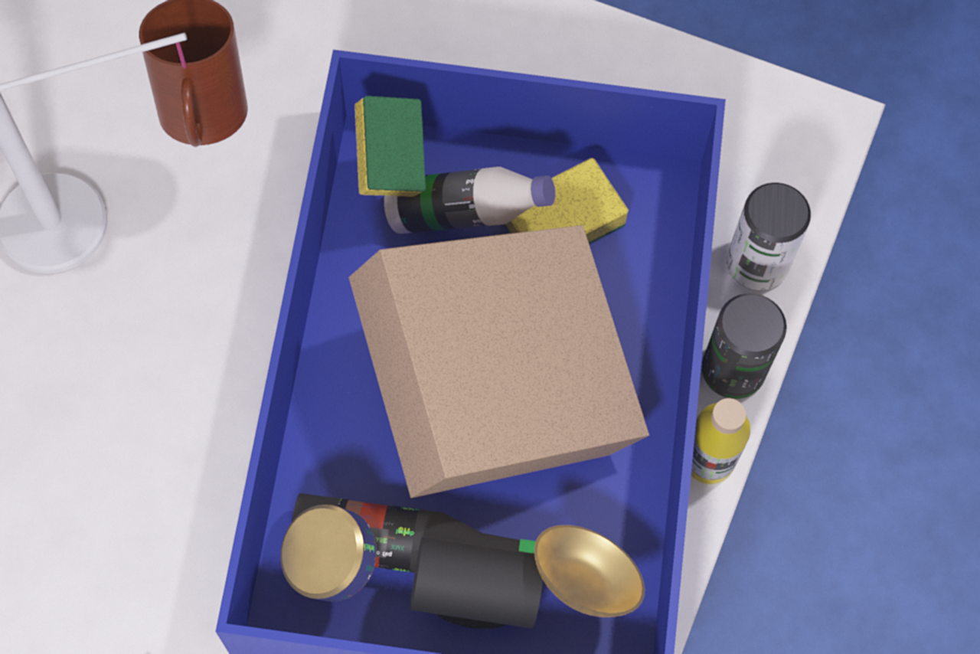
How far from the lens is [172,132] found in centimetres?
159.2

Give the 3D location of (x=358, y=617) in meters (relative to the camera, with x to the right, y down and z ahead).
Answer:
(-0.125, 0.276, 1.577)

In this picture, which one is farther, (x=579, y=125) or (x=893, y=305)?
(x=893, y=305)

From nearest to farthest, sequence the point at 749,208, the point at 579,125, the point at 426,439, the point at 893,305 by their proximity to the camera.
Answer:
the point at 426,439
the point at 749,208
the point at 579,125
the point at 893,305

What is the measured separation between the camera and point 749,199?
5.328 feet

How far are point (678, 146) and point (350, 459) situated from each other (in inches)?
18.88

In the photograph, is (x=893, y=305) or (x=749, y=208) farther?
(x=893, y=305)

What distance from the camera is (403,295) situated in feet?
4.94

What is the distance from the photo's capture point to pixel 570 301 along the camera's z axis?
1.59 m

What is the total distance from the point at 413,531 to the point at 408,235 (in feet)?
1.12

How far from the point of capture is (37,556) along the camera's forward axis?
1.60 meters

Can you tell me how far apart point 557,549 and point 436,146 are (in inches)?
19.10

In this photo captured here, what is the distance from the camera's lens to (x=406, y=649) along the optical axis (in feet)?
4.75

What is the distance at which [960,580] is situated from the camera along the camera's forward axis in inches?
88.14

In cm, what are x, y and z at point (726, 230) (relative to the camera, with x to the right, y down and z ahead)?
(24.9, -10.2, 174.6)

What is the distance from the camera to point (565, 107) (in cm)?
171.1

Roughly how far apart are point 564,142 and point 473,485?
0.40m

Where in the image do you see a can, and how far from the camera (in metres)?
(743, 345), 1.563 metres
